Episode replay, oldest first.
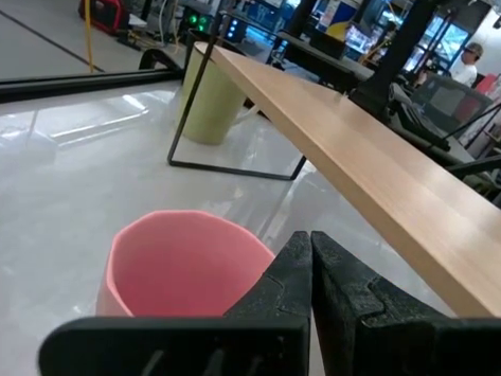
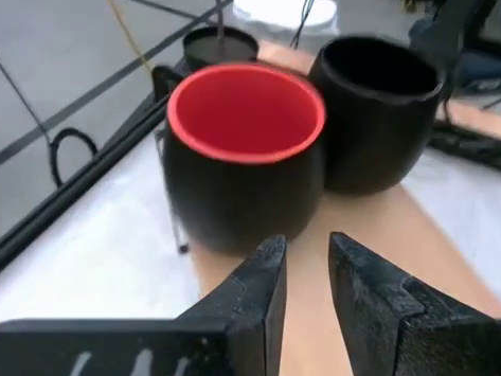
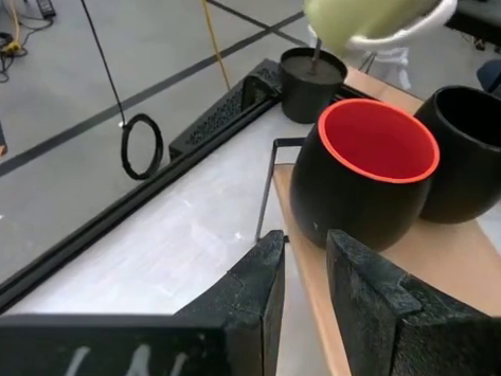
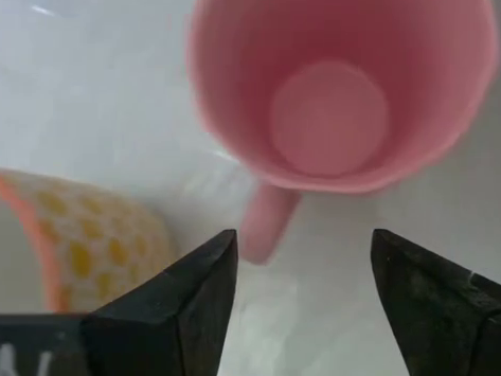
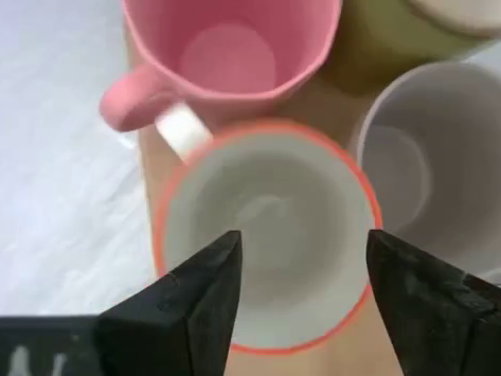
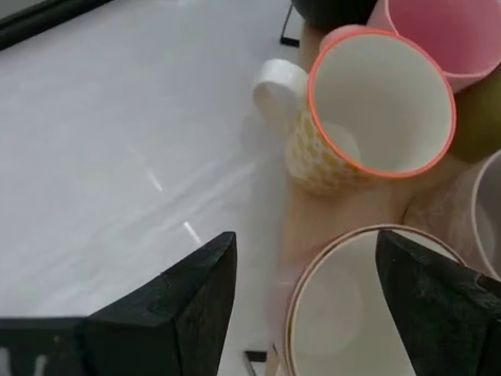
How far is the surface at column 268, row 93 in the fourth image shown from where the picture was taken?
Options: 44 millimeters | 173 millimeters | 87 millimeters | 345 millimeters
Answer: 173 millimeters
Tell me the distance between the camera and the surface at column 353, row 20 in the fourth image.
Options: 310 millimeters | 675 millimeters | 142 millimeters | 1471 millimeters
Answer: 142 millimeters
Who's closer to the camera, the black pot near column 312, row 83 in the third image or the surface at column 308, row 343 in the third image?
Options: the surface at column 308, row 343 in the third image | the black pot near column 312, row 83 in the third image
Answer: the surface at column 308, row 343 in the third image
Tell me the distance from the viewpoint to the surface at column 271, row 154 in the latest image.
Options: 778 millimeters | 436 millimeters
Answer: 436 millimeters
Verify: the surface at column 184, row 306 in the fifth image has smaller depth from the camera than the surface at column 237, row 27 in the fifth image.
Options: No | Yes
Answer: Yes
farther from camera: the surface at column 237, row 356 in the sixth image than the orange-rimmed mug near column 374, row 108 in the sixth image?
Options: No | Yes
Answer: Yes
